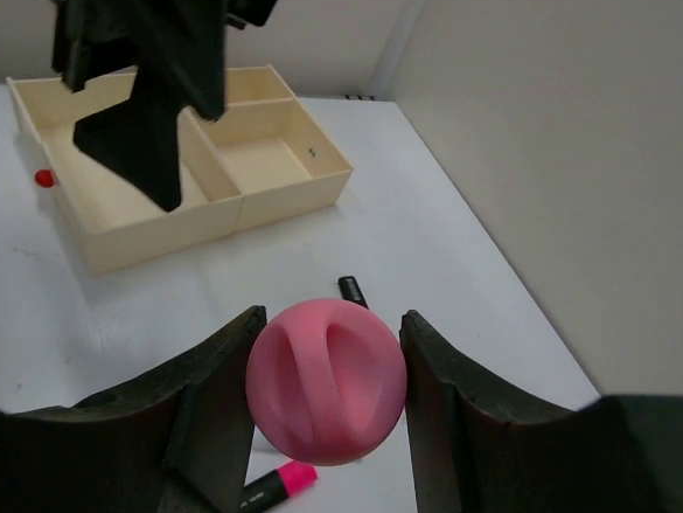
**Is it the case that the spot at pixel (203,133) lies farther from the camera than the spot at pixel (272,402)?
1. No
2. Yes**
2. Yes

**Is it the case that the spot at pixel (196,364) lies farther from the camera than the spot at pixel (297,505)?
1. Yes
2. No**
2. No

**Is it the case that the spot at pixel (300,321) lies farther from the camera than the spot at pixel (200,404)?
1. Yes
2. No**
1. Yes

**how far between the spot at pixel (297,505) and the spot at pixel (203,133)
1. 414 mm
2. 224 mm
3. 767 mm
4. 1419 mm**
1. 414 mm

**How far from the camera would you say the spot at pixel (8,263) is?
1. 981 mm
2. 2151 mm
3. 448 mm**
3. 448 mm

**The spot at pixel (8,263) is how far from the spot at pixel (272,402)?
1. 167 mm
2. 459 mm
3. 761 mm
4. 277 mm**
2. 459 mm

